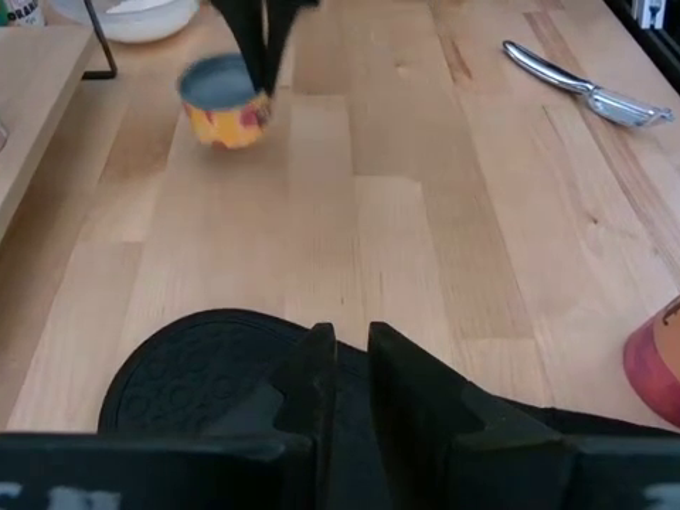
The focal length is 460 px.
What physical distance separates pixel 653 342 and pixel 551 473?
240 mm

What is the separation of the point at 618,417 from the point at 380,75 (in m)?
0.32

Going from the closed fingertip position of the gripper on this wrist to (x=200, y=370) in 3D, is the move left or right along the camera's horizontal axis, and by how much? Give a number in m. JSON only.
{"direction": "left", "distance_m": 0.074}

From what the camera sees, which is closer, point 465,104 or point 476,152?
point 476,152

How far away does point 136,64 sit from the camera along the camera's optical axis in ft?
1.37

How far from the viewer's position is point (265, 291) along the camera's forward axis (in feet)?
0.90

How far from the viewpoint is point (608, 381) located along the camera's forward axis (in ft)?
0.82

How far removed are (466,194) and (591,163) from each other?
4.05 inches

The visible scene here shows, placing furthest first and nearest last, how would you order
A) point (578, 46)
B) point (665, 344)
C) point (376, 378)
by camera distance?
point (578, 46) → point (665, 344) → point (376, 378)

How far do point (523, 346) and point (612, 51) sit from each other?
13.42 inches

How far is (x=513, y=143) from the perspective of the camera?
363mm

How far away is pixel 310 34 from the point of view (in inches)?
17.96

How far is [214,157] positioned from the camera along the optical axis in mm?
343

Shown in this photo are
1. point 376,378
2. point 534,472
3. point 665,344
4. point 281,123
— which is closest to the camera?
point 534,472

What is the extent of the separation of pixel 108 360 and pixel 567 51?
46.8 centimetres

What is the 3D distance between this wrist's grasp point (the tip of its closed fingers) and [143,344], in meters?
0.17

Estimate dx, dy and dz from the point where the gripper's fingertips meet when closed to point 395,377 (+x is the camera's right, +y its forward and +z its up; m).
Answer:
(0.008, -0.029, -0.001)

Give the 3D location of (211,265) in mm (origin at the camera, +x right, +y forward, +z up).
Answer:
(-81, 284, -7)

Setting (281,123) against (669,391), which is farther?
(281,123)

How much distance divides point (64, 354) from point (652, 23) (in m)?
0.58

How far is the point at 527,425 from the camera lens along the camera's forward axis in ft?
0.20

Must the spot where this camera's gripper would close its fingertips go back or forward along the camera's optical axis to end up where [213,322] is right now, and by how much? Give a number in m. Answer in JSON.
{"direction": "forward", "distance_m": 0.139}

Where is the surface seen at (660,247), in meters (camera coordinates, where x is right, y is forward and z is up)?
(0.204, 0.307, 0.005)

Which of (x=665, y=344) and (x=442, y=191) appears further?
(x=442, y=191)

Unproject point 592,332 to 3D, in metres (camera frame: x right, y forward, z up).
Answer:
(0.142, 0.267, -0.044)

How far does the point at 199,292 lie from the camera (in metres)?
0.27

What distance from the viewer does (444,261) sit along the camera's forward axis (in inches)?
11.56
